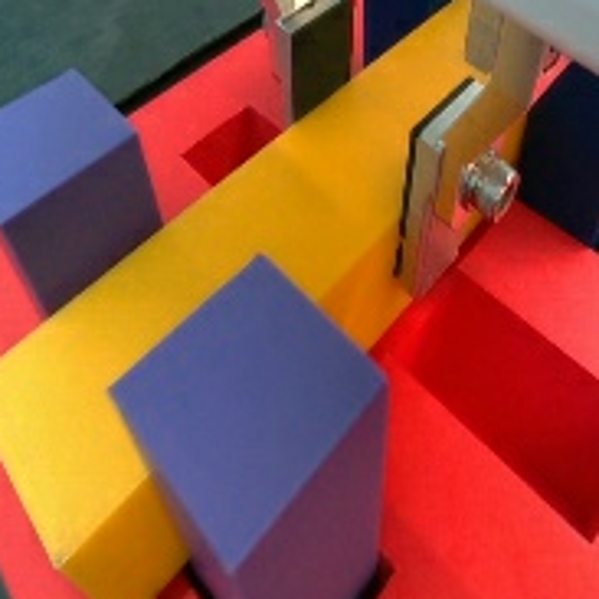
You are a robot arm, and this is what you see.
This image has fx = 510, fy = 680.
Answer this for the image: the spot at (103, 309) closer to the camera than the spot at (40, 499)?
=> no
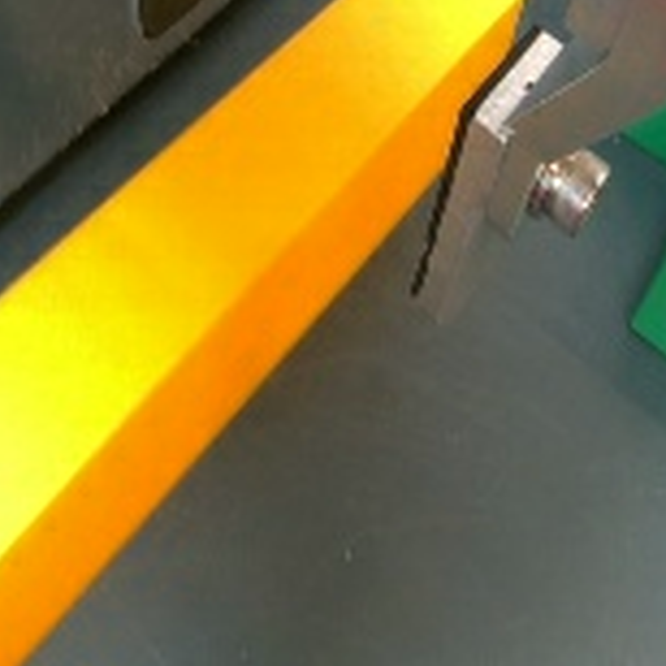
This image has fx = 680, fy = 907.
Answer this for the image: the spot at (2, 240) closer to the camera than the spot at (196, 58)?
=> yes
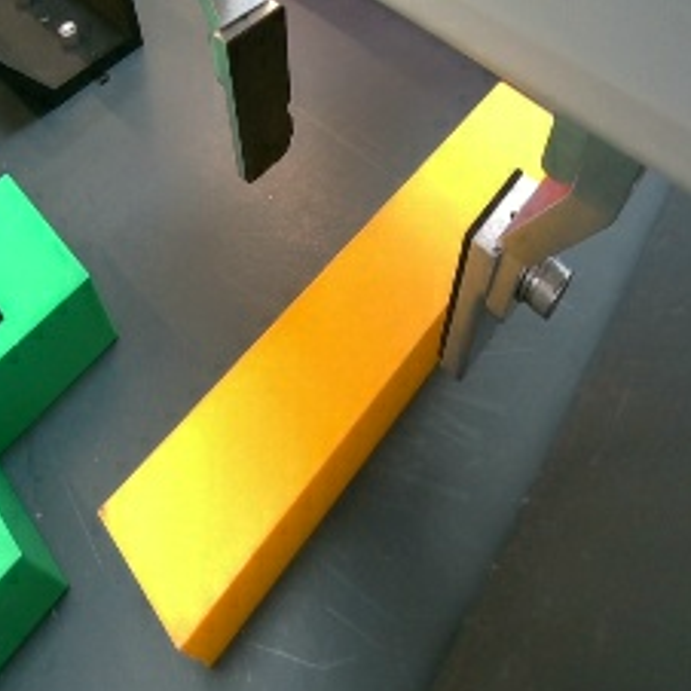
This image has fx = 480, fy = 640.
Answer this for the image: the spot at (313, 600) closer to the camera than the spot at (221, 258)?
=> yes
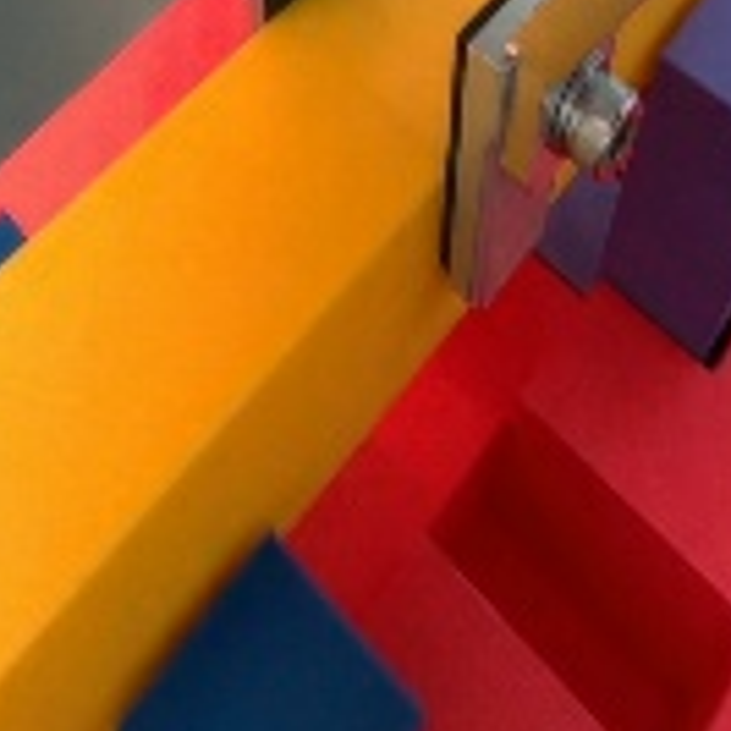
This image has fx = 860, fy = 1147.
Answer this for the image: the spot at (57, 574) closer to the camera than the spot at (596, 436)?
=> yes
